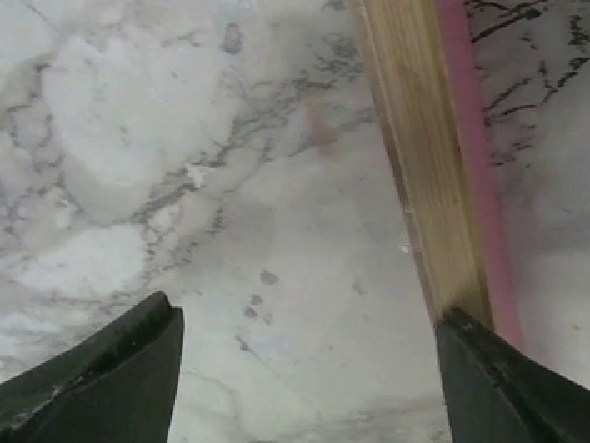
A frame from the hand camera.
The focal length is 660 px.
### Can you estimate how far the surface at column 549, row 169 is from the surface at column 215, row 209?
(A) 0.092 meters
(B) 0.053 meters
A

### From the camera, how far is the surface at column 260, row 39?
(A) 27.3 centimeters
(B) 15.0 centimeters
B

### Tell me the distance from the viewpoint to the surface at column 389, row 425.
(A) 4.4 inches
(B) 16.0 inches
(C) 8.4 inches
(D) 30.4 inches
C

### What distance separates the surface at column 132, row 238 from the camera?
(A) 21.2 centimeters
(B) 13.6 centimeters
A

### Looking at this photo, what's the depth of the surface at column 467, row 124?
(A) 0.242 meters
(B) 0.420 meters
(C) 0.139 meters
C

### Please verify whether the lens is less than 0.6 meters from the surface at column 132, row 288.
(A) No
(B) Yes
B

